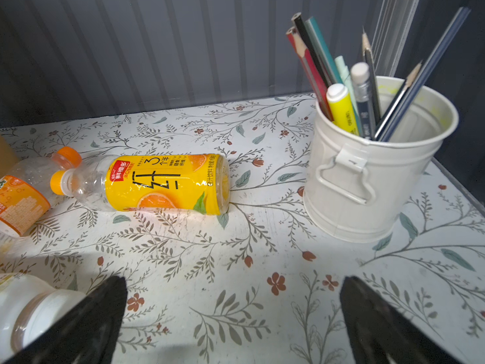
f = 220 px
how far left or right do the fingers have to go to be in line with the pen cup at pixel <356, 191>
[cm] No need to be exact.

10 to the right

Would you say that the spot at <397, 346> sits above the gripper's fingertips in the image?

nope

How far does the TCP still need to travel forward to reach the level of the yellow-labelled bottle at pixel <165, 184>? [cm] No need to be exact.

13

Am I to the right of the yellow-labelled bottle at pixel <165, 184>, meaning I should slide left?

yep

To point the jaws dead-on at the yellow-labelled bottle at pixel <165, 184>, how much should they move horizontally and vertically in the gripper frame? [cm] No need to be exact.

7 to the left, then 3 down

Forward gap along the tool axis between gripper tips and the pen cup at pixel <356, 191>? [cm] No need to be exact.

8

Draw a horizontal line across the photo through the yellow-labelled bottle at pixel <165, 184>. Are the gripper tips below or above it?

below

